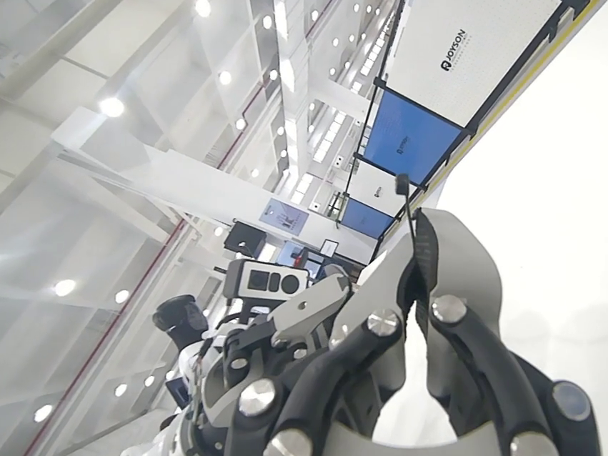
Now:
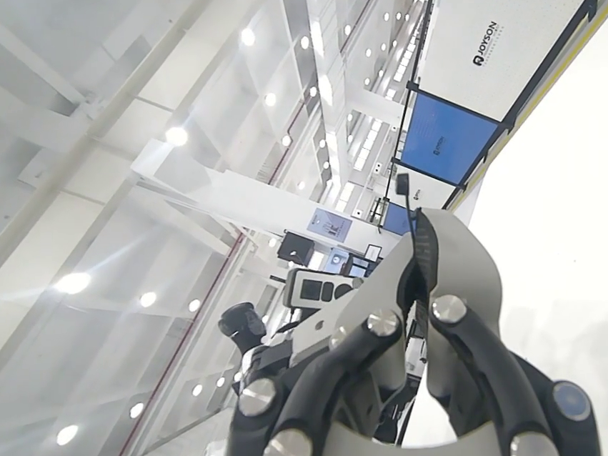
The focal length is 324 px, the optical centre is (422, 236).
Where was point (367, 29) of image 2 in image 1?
[335, 18]
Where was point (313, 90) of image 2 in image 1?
[273, 73]
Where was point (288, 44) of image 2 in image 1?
[249, 21]
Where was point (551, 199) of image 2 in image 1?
[514, 208]
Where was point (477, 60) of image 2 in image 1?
[445, 65]
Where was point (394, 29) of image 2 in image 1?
[363, 22]
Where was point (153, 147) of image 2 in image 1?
[82, 116]
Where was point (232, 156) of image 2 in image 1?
[177, 135]
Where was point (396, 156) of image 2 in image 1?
[358, 151]
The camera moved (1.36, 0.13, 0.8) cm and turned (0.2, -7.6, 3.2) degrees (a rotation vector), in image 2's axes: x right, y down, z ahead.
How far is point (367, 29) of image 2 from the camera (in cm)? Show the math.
Same point in image 1: (335, 18)
Lens distortion: small
Without the rotation = (335, 18) rotated by (-0.2, 7.6, -3.2) degrees = (368, 30)
Disparity in x = 368 - 367 = 1 px, too small to triangulate
Estimated depth ~ 613.7 cm
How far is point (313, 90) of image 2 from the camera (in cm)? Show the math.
Same point in image 1: (273, 73)
Lens distortion: small
Without the rotation = (273, 73) rotated by (-0.2, 7.6, -3.2) degrees = (314, 90)
Disparity in x = 314 - 313 = 1 px, too small to triangulate
Estimated depth ~ 621.5 cm
